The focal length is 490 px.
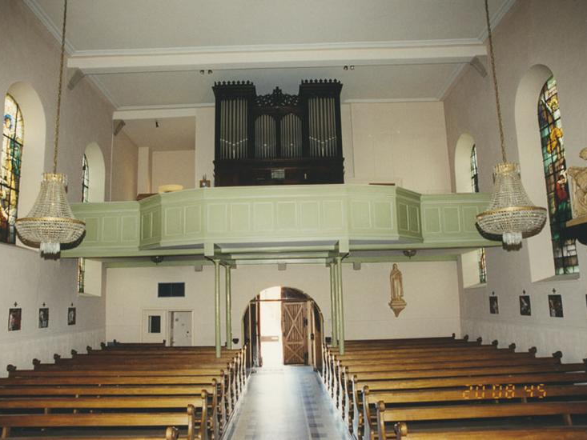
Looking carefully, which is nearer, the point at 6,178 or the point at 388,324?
the point at 6,178

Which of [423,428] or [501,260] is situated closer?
[423,428]

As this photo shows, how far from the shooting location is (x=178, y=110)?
15620 millimetres

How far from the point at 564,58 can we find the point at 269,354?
655 inches

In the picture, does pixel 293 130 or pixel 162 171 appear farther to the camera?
pixel 162 171

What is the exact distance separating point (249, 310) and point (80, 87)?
853cm

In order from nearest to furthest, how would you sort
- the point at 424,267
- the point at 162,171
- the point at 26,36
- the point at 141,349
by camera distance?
1. the point at 26,36
2. the point at 141,349
3. the point at 424,267
4. the point at 162,171

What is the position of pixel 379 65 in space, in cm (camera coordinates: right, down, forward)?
(225, -407, 1300)

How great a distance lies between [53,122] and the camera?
11040 mm

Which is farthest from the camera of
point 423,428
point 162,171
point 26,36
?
point 162,171

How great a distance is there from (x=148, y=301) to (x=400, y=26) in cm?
1049

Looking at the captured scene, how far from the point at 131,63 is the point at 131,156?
5.44 m

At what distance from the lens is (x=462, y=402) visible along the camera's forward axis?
8.33m

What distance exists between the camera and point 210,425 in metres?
7.01

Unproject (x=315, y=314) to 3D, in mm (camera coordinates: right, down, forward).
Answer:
(726, 3192, 16629)

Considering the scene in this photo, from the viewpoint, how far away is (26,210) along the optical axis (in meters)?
10.4

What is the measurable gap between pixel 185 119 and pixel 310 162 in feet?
16.9

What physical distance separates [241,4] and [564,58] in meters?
6.38

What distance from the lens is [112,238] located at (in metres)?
11.2

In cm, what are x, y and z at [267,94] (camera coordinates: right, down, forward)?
(-79, -377, 1477)

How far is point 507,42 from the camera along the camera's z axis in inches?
433

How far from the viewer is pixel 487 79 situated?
1213 cm

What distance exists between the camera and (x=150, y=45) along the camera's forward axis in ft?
39.4
